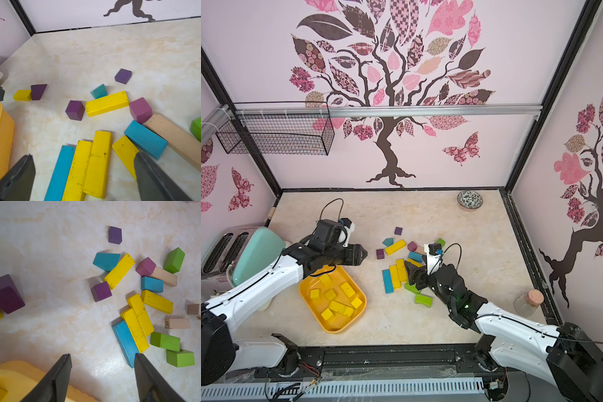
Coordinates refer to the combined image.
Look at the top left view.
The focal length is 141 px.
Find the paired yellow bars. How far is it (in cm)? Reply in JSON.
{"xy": [90, 168], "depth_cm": 22.6}
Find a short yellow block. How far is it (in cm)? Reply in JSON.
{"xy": [123, 150], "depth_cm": 22.6}
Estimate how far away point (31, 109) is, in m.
0.387
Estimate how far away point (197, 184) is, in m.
0.183
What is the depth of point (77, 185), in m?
0.216
